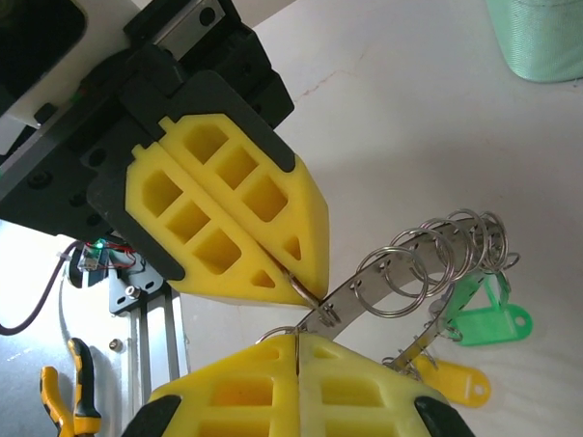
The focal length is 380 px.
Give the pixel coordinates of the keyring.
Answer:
[372,277]

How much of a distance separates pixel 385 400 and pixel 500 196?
0.26 metres

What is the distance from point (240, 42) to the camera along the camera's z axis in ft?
0.45

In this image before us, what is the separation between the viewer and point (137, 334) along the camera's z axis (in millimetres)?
355

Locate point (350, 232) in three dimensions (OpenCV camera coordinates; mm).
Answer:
(49, 12, 312)

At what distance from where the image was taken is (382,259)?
0.375ft

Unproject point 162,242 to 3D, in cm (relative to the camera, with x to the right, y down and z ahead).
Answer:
(-3.5, 0.7, 10.4)

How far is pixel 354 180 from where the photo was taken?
0.34m

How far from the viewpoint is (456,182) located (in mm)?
294

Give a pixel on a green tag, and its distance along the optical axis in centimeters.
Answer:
(487, 325), 23.4 centimeters

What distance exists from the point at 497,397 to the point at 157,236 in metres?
0.22

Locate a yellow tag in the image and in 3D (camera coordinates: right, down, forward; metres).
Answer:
(459,383), at (0.101, 0.099, 0.226)

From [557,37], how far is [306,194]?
10.83 inches

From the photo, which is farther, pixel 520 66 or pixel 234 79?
pixel 520 66

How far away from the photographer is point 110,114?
114 millimetres

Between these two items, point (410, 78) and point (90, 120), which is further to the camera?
point (410, 78)

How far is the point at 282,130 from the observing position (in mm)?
411

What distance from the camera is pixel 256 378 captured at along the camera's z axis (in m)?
0.07

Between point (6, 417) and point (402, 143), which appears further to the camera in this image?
point (6, 417)
